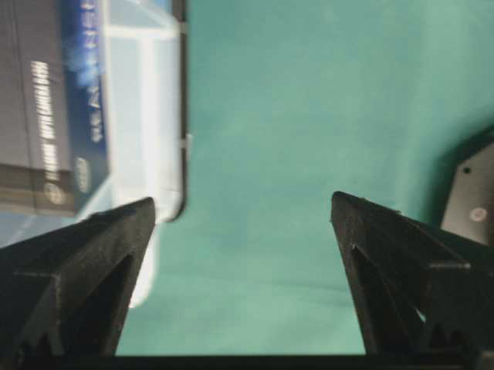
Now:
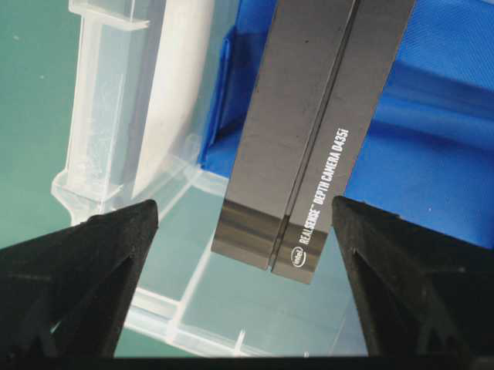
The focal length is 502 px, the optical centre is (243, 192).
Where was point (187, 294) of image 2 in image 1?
out of view
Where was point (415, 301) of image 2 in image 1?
on the gripper
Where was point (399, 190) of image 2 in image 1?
out of view
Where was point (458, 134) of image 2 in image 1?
out of view
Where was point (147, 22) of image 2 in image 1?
out of view
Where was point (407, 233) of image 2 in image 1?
on the gripper
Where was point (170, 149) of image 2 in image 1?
out of view
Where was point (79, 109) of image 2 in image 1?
out of view
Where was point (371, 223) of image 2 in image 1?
on the gripper
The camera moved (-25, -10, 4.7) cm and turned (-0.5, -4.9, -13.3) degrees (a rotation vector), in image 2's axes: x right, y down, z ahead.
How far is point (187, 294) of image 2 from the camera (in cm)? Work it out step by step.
In image 1: out of view, so can't triangulate
Depth ≈ 26.1 cm
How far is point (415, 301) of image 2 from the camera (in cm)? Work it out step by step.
In image 1: it moves with the camera, so can't triangulate
Depth ≈ 9.6 cm
